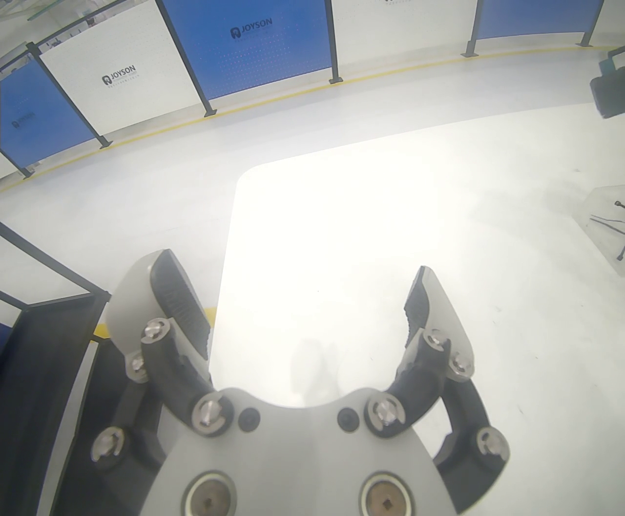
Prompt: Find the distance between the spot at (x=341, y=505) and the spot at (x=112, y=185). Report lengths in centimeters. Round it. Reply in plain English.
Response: The distance of the spot at (x=341, y=505) from the spot at (x=112, y=185) is about 279 cm.

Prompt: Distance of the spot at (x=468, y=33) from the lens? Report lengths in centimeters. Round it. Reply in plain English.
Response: The distance between the lens and the spot at (x=468, y=33) is 212 cm.

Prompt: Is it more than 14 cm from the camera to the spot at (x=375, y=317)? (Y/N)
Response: Y

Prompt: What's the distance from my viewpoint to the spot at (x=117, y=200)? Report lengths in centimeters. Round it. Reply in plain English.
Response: The spot at (x=117, y=200) has a depth from the camera of 190 cm.

